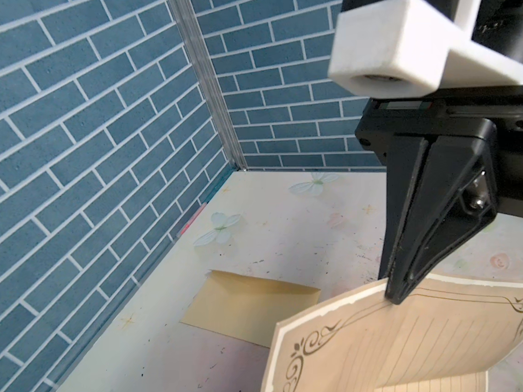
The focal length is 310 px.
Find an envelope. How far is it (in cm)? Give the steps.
Position in the image: (248, 310)
Endpoints: (243, 340), (256, 277)
Apparent size = √((256 - 243)² + (340 - 277)²) = 64 px
Actual size ≈ 11.0 cm
Distance from the camera = focal length × actual size / apparent size = 310 × 11.0 / 64 = 53.3 cm
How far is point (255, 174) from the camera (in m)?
0.815
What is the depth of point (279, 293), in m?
0.518
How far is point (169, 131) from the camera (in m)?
0.699
